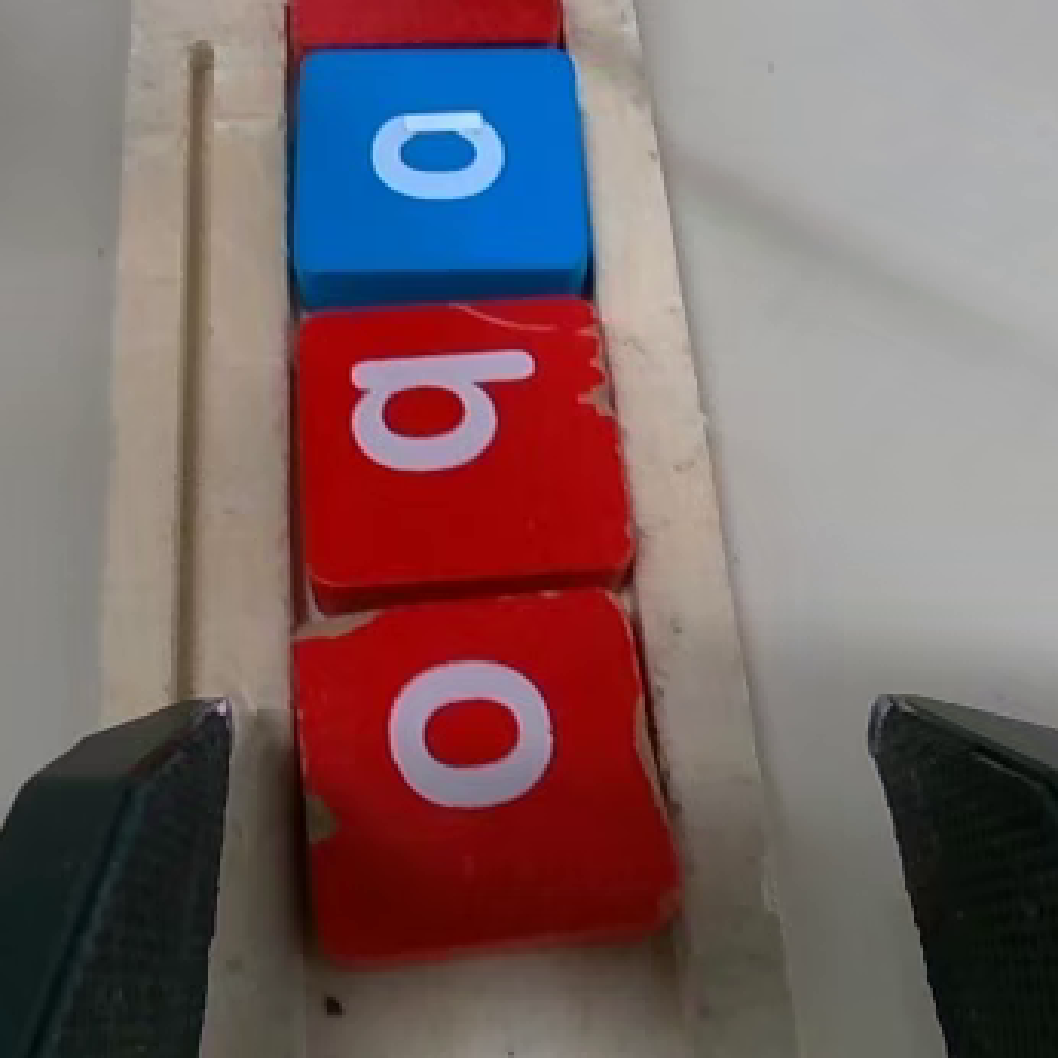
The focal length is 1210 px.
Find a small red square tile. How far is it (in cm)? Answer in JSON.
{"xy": [484, 808], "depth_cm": 10.2}
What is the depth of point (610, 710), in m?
0.11
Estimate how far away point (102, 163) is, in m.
0.14
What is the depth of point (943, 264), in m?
0.14
